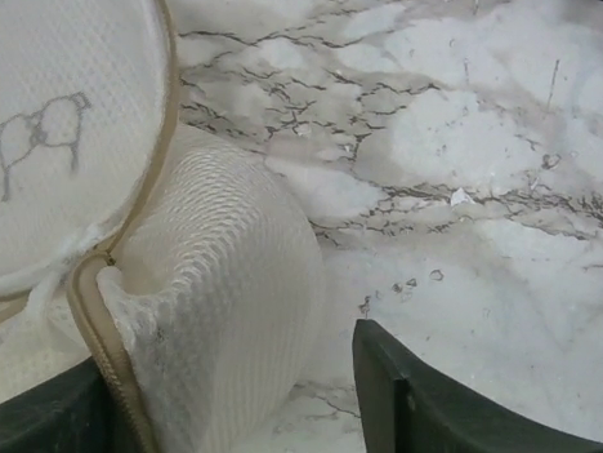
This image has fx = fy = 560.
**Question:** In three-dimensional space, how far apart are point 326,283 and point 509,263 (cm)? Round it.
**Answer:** distance from point 326,283 to point 509,263 is roughly 8 cm

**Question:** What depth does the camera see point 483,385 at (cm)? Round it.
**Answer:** The z-distance from the camera to point 483,385 is 26 cm.

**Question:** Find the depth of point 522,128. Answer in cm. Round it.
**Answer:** Point 522,128 sits 26 cm from the camera.

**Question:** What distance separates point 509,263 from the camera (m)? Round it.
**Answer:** Point 509,263 is at a depth of 0.26 m.

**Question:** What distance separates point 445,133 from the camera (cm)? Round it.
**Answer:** The estimated depth of point 445,133 from the camera is 26 cm.

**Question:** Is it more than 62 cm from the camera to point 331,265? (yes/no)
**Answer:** no

